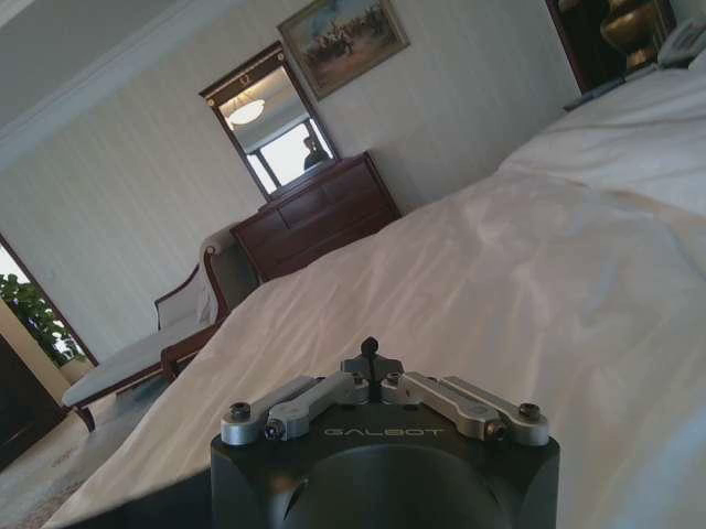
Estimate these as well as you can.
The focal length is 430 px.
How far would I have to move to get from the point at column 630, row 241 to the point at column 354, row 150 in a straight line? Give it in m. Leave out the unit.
2.977
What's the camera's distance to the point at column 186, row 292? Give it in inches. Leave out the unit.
145.9
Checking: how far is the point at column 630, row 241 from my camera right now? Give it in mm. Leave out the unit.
596
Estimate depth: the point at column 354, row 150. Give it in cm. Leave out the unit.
341.4
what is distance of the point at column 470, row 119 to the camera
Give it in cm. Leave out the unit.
327.2
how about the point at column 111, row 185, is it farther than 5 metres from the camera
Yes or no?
No.
